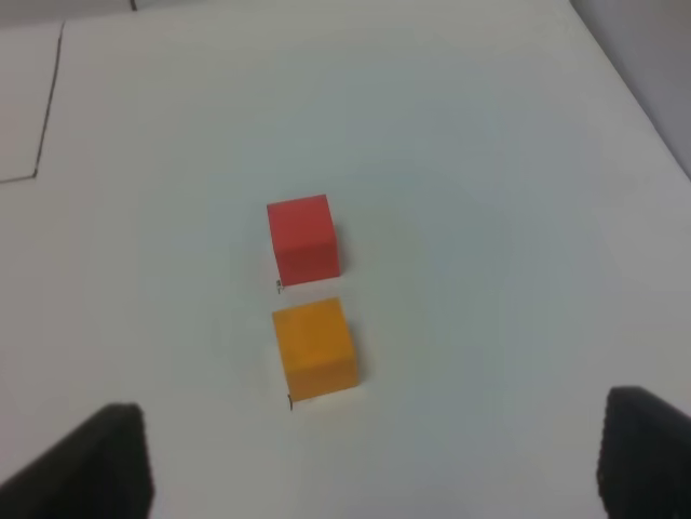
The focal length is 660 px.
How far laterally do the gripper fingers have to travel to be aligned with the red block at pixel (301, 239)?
2.3cm to the left
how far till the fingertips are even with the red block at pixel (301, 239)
About 29.1cm
